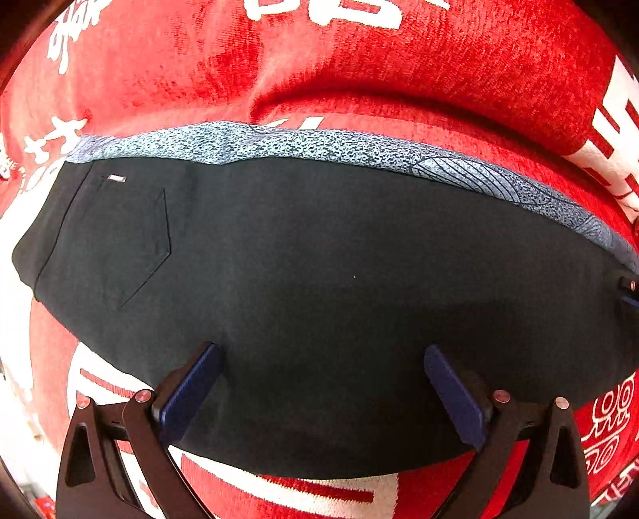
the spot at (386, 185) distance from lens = 14.1 cm
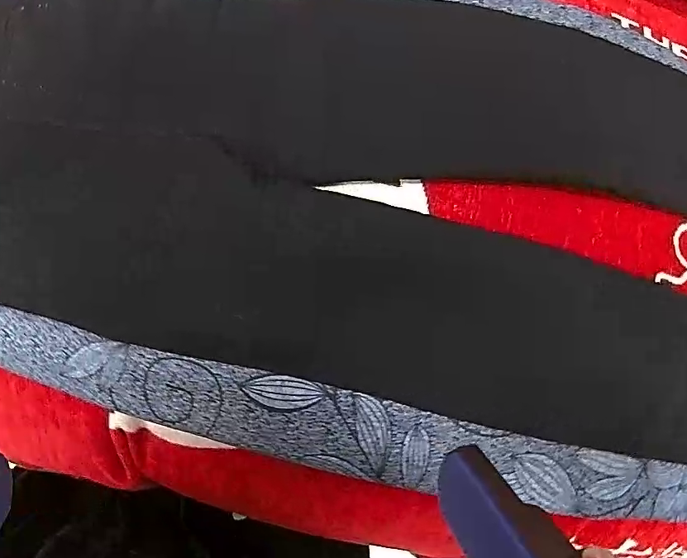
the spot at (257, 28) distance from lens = 34.5 cm
